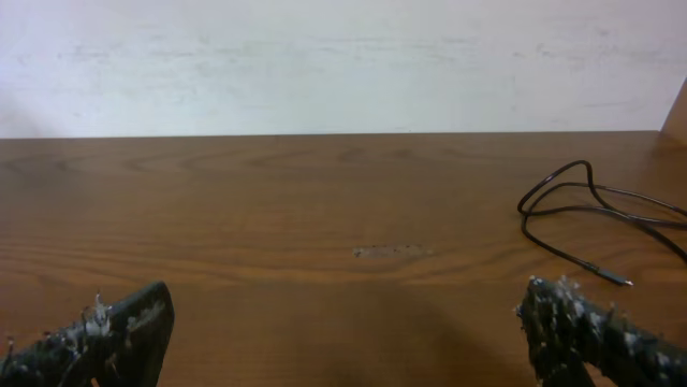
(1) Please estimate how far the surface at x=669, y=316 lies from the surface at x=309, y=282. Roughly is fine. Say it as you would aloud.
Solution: Three hundred two millimetres
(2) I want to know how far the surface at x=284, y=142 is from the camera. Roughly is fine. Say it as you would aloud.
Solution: Five hundred ninety-four millimetres
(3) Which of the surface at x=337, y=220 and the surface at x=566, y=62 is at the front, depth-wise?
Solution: The surface at x=337, y=220
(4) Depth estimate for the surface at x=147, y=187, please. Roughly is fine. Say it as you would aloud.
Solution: Four hundred seventy-eight millimetres
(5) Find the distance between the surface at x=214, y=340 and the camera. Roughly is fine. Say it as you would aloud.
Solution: Two hundred seventy-six millimetres
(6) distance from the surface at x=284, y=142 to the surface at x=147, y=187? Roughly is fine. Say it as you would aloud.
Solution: Two hundred twenty-one millimetres
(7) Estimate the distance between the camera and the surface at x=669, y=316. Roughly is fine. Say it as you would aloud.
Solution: Two hundred eighty-four millimetres
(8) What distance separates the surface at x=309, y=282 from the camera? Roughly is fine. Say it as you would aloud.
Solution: Three hundred twenty-six millimetres
